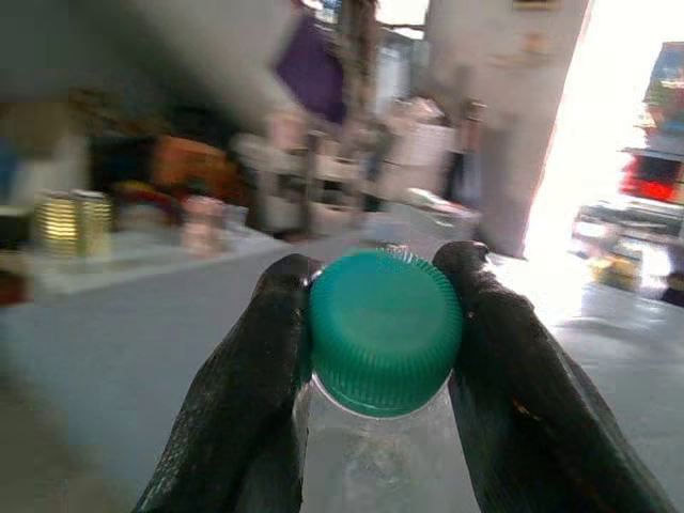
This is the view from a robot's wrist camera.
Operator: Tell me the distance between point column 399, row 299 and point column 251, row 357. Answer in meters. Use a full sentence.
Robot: The distance from point column 399, row 299 to point column 251, row 357 is 0.03 m.
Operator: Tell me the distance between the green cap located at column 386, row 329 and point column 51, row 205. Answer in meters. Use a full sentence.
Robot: The distance from the green cap located at column 386, row 329 to point column 51, row 205 is 1.34 m.
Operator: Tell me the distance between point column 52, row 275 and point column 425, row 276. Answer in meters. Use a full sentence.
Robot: The distance from point column 52, row 275 to point column 425, row 276 is 1.25 m.
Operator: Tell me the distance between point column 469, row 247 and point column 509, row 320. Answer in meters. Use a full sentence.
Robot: The distance from point column 469, row 247 to point column 509, row 320 is 0.03 m.
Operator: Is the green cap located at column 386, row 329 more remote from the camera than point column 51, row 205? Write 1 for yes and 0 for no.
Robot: 0
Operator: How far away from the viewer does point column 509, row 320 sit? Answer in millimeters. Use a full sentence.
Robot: In camera coordinates, point column 509, row 320 has a depth of 71 mm.
